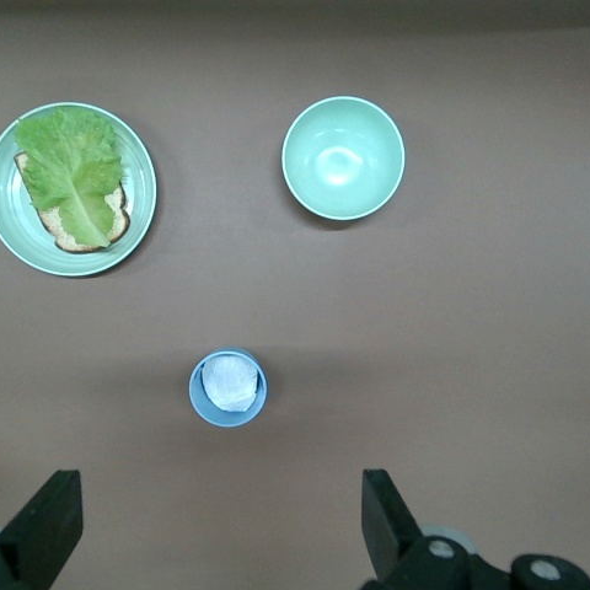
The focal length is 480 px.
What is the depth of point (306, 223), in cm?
57.9
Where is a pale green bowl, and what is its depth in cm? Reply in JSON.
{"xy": [343, 150], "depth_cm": 56.3}
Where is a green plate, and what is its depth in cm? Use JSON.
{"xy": [16, 221], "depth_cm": 56.6}
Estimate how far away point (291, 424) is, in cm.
59.5
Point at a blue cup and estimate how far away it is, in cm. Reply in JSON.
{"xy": [223, 418], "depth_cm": 53.9}
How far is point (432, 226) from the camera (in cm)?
58.0
